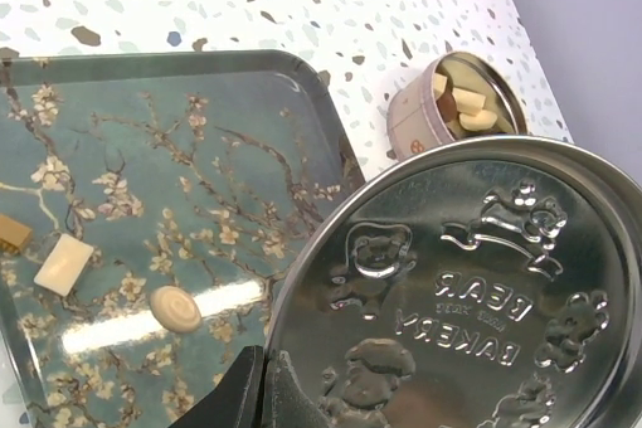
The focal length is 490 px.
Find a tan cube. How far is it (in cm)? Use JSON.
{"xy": [9, 232], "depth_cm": 28.9}
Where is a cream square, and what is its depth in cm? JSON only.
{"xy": [63, 263], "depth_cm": 30.3}
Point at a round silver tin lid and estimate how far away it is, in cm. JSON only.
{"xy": [473, 311], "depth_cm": 15.9}
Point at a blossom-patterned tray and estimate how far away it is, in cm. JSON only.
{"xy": [134, 62], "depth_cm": 37.1}
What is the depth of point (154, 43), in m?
0.40
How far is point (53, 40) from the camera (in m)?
0.36
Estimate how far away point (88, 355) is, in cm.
31.1
